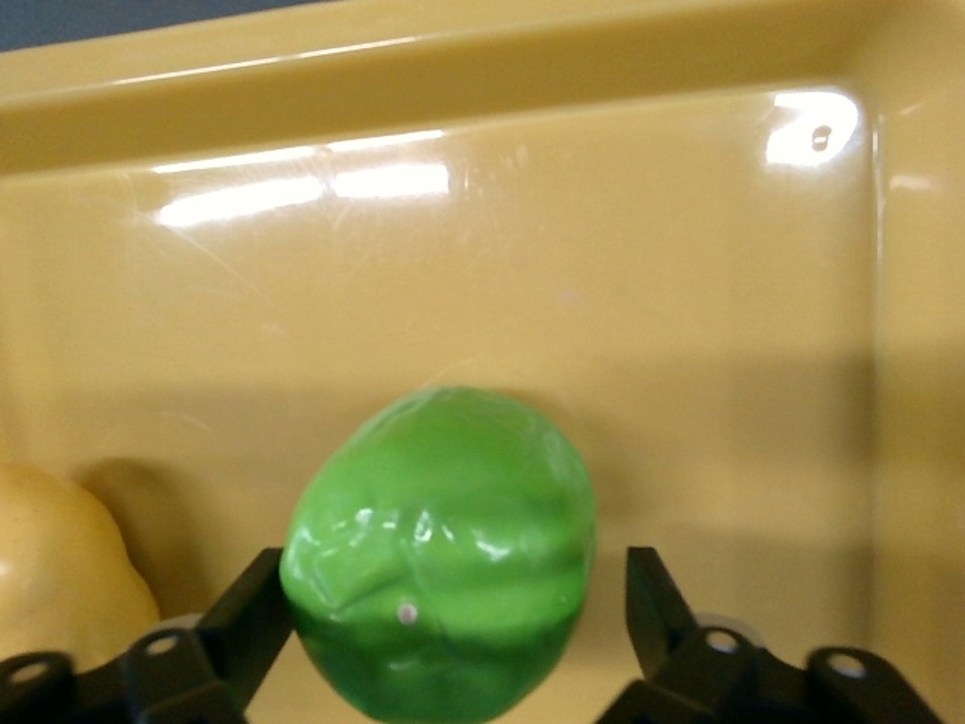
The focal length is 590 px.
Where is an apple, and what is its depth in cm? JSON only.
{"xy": [436, 551], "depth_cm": 11.8}
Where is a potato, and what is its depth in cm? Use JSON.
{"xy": [52, 573], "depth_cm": 17.5}
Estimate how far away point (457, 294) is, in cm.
17.6
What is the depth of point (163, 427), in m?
0.197
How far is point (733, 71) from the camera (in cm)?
15.2
